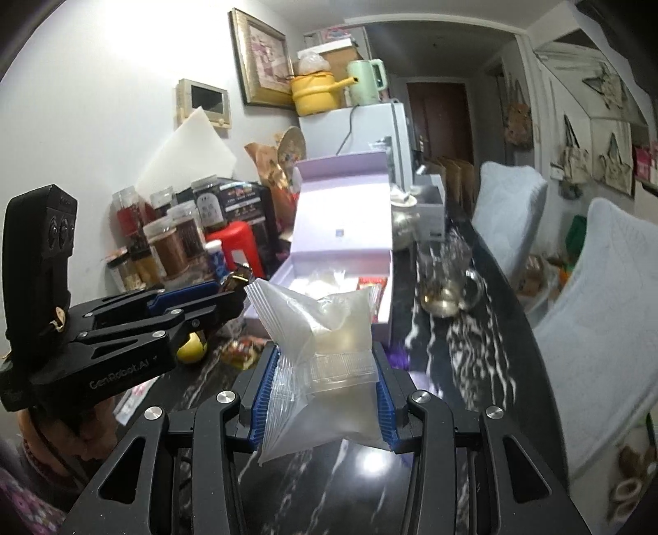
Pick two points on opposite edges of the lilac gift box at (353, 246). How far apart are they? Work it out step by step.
Actual size ≈ 22.1 cm
Opposite edges: (291, 243), (391, 248)
Size in the image = √((391 − 291)² + (248 − 243)²) = 100 px
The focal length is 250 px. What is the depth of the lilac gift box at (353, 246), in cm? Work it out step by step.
Depth = focal length × actual size / size in the image = 250 × 22.1 / 100 = 55.2 cm
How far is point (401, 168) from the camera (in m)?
1.047
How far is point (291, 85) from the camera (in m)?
0.963
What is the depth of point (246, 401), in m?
0.072
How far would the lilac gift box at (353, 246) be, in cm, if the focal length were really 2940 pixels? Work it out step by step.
Depth = focal length × actual size / size in the image = 2940 × 22.1 / 100 = 649.7 cm
